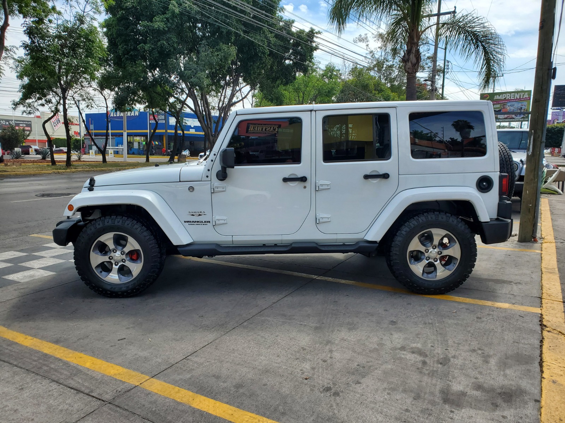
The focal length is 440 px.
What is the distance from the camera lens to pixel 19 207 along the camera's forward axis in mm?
10578

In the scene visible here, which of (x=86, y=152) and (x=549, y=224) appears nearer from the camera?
(x=549, y=224)

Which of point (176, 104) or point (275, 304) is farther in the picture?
point (176, 104)

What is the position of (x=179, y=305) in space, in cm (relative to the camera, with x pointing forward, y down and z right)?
(432, 93, -102)

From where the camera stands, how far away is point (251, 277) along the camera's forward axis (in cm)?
519

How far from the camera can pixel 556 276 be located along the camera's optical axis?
5.14 meters

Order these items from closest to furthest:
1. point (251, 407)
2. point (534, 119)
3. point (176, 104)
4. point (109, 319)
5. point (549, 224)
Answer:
point (251, 407), point (109, 319), point (534, 119), point (549, 224), point (176, 104)

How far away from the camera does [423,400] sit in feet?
8.85

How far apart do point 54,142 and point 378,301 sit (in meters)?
76.3

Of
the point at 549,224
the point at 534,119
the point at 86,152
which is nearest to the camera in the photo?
the point at 534,119

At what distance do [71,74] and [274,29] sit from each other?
1129cm

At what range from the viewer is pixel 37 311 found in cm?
416

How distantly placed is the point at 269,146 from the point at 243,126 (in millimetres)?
324

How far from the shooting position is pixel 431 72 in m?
30.5

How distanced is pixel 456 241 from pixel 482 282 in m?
0.93

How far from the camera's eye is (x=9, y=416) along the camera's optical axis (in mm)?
2547

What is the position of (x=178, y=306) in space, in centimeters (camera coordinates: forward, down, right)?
(430, 94, -103)

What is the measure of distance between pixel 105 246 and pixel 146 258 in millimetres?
489

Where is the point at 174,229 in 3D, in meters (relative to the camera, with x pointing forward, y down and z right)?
(4.38, 0.18, -1.08)

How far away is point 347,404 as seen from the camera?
2.67 m

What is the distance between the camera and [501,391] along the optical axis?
9.18ft

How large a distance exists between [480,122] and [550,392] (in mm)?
2633

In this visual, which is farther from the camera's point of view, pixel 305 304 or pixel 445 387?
pixel 305 304
